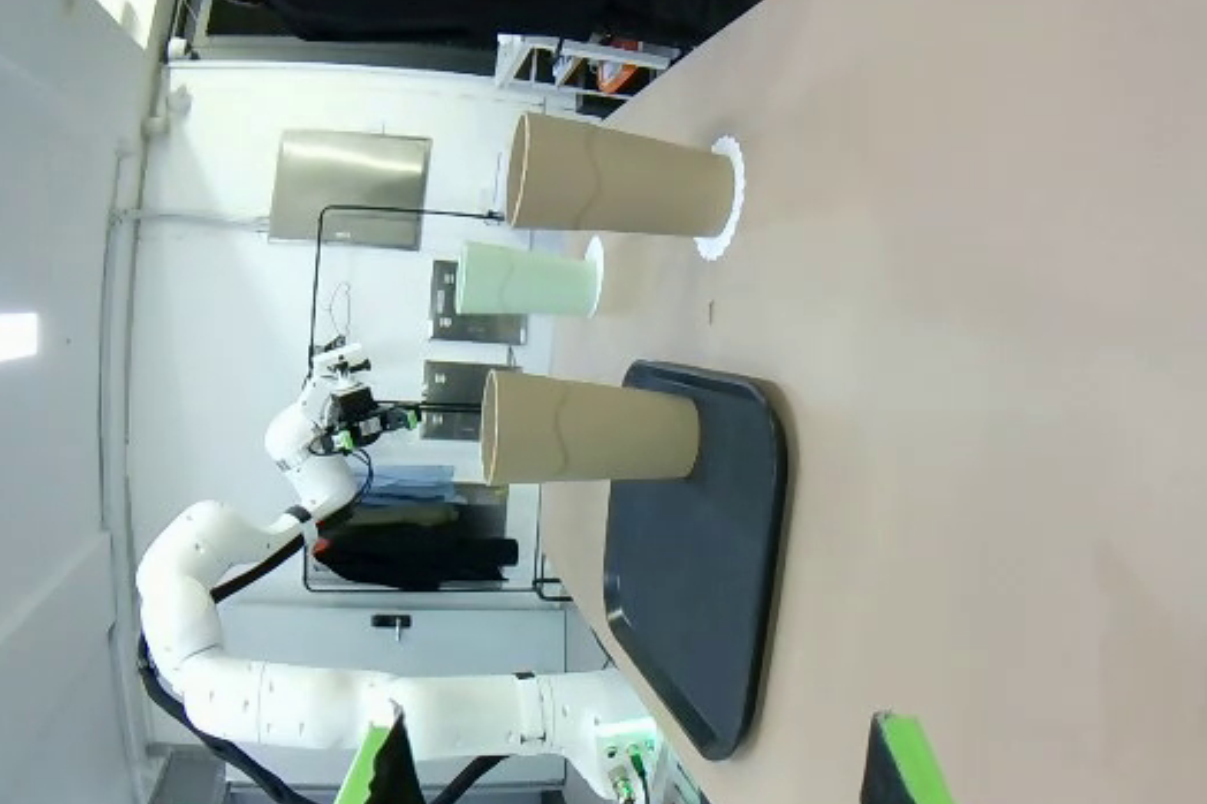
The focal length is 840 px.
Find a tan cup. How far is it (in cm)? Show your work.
Pixel: (551, 427)
Edges: (589, 383), (589, 478)
Span in the image = 478 - 383 = 95 px
Physical span ≈ 7.0 cm
Distance = focal length × physical span / span in the image = 840 × 7.0 / 95 = 61.9 cm
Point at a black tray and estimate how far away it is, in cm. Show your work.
Pixel: (689, 542)
Edges: (672, 715), (712, 372)
Span in the image = √((712 - 672)² + (715 - 372)²) = 345 px
Physical span ≈ 26.4 cm
Distance = focal length × physical span / span in the image = 840 × 26.4 / 345 = 64.3 cm
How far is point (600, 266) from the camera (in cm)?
93.6
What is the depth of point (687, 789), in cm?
101.3
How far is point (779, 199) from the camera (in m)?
0.510
